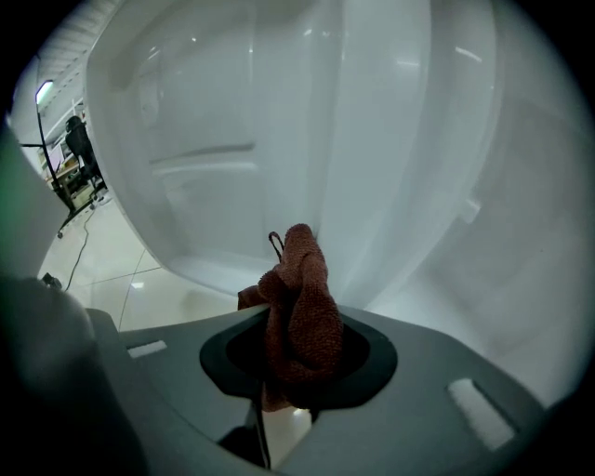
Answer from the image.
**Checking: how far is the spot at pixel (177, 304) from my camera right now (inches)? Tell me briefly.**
The camera is separated from the spot at pixel (177, 304) by 8.7 inches.

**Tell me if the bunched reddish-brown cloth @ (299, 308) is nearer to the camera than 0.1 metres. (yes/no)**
Yes

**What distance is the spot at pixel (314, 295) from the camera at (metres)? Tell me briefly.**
Measured from the camera, the spot at pixel (314, 295) is 0.078 metres away.

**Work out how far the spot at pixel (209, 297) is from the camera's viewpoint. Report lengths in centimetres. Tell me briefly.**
The distance from the camera to the spot at pixel (209, 297) is 24.0 centimetres.

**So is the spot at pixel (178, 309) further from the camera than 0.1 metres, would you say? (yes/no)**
Yes

